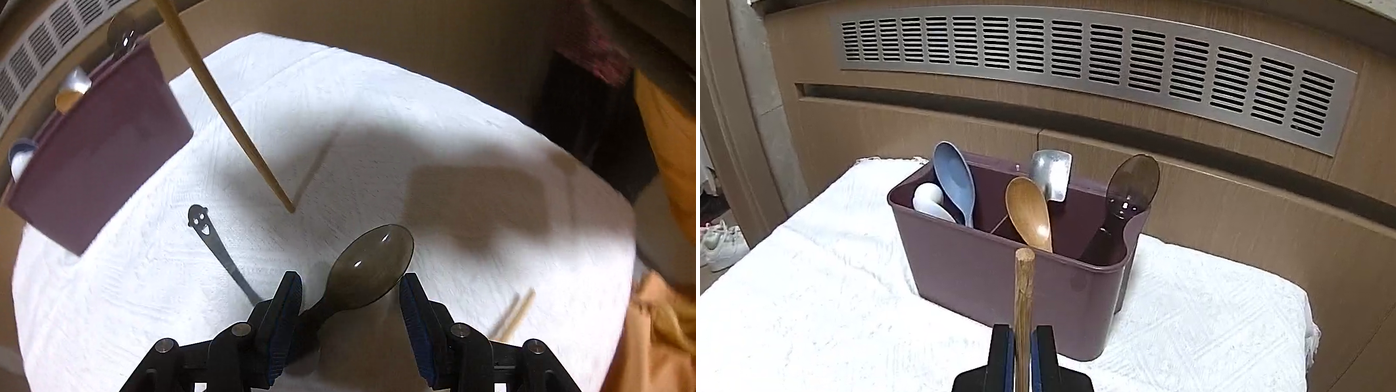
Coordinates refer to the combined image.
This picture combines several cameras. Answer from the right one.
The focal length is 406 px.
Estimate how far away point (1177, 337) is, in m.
0.31
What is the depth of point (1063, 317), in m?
0.27
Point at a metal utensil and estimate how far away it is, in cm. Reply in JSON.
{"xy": [1051, 173], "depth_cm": 30.6}
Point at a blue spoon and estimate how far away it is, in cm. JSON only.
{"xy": [956, 186], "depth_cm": 34.4}
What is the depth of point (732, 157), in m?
0.55
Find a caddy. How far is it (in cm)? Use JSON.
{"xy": [999, 272], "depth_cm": 27.7}
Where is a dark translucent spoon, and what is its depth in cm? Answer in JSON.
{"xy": [1130, 186], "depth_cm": 26.9}
